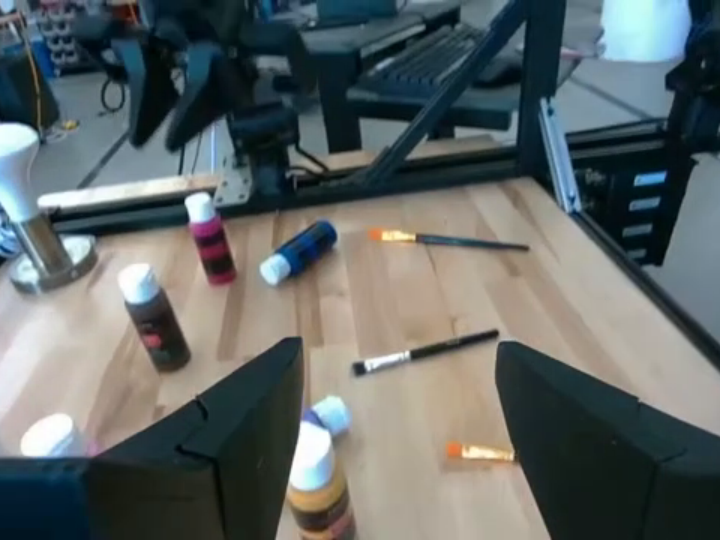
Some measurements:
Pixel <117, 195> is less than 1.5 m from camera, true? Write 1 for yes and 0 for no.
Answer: 1
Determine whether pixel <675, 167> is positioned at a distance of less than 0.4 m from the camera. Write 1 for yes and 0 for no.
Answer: 0
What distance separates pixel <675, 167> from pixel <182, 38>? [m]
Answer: 0.674 m
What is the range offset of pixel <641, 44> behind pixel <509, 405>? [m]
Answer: 3.630 m
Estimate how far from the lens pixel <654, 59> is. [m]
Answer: 3.764 m
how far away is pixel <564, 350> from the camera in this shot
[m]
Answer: 0.409 m
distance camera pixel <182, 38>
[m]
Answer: 0.356 m
